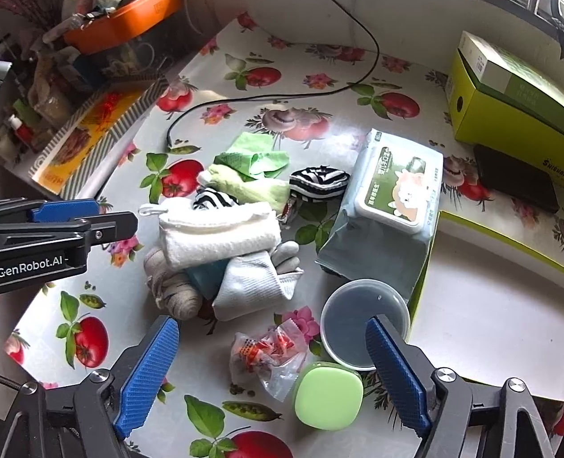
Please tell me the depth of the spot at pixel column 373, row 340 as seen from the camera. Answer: 106 millimetres, roughly.
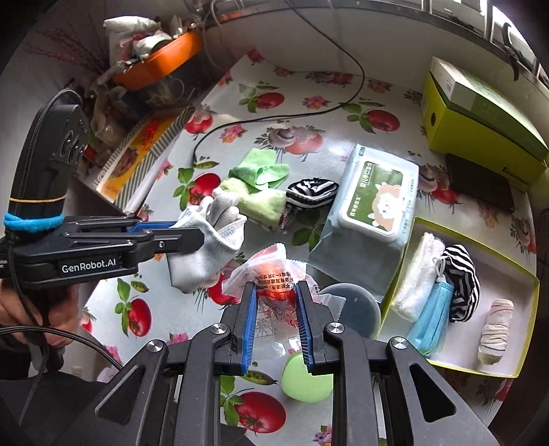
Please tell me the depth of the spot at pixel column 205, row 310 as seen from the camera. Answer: 266 millimetres, roughly.
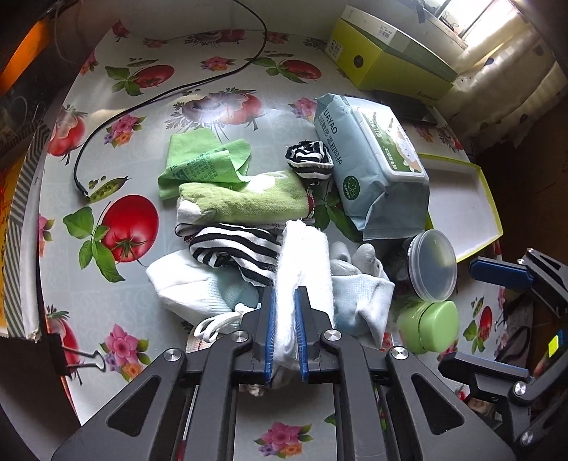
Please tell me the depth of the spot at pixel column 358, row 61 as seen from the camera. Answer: 272 millimetres, roughly.
